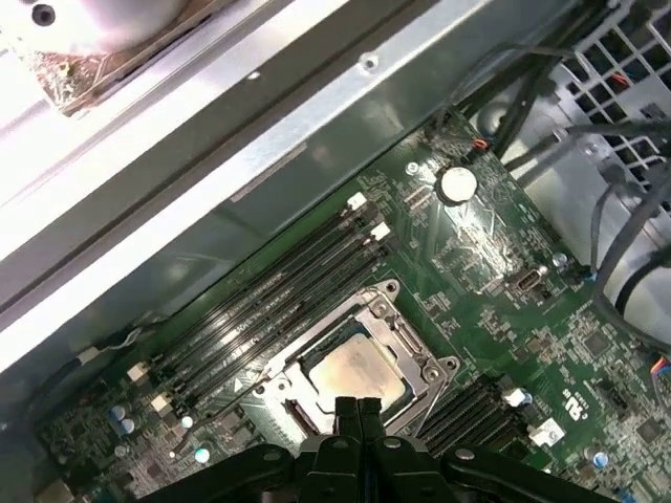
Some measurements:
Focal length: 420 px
| lens-to-point x=451, y=126 distance (m) | 0.242 |
| the round silver coin battery @ x=457, y=183 depth (m) | 0.235 |
| 3D dist the cpu @ x=354, y=371 to the round silver coin battery @ x=457, y=183 (m) | 0.119 |
| less depth (the cpu @ x=354, y=371 vs point x=264, y=452) | point x=264, y=452 |
| point x=61, y=447 depth value (m) | 0.226 |
